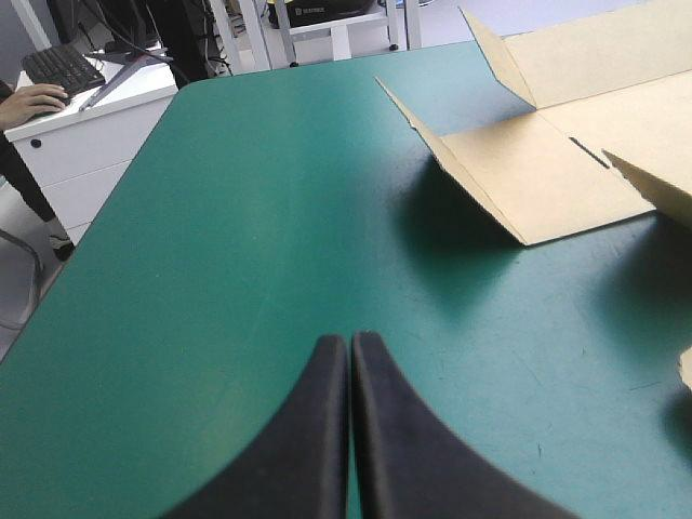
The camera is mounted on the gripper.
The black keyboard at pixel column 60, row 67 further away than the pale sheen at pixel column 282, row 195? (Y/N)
Y
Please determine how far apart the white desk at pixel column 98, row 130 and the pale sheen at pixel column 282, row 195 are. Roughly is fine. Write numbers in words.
Seventy-eight centimetres
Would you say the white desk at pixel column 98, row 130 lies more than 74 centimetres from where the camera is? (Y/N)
Y
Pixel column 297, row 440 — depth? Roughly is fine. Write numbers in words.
Eight centimetres
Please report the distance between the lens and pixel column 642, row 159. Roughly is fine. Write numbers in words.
Forty-five centimetres
